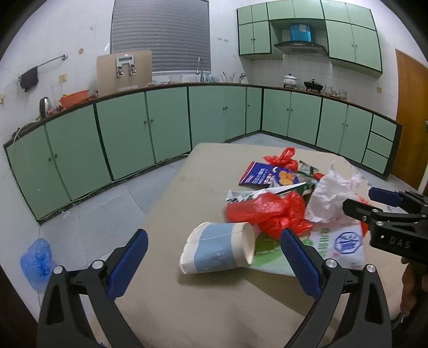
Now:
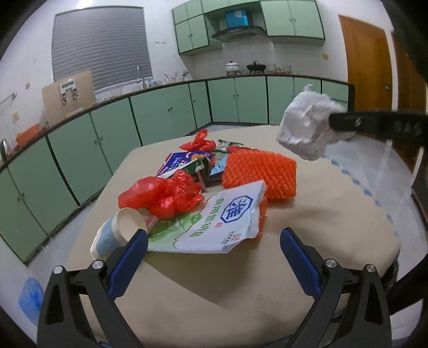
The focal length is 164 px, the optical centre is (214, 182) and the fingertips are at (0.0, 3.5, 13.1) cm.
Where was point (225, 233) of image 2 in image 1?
[346, 263]
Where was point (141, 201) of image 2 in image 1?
[260, 218]
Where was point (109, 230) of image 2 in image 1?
[226, 247]
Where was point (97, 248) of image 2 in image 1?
[195, 261]
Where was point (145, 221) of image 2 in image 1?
[254, 238]
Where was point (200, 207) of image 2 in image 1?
[307, 233]
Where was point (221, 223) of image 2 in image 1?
[337, 253]
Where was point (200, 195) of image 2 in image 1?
[308, 220]
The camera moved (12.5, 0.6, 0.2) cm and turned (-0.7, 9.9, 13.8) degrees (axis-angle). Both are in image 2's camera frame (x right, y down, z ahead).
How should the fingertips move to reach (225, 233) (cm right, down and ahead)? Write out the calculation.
Match in image 1: (346, 263)
Lens distortion: too large to triangulate
Depth: about 13.6 cm
Right of the camera: about 1.0 cm
Down from the camera: about 4.4 cm
From the fingertips = (right, down, depth) - fingertips = (1.0, 4.4, 13.6) - (0.0, 3.5, 13.1) = (1.0, 0.9, 0.5) cm
Between the fingers? maybe
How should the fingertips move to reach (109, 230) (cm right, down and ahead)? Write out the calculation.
Match in image 1: (226, 247)
Lens distortion: too large to triangulate
Depth: about 15.8 cm
Right of the camera: about -12.3 cm
Down from the camera: about 5.7 cm
From the fingertips = (right, down, depth) - fingertips = (-12.3, 5.7, 15.8) - (0.0, 3.5, 13.1) = (-12.3, 2.2, 2.7) cm
Between the fingers? no
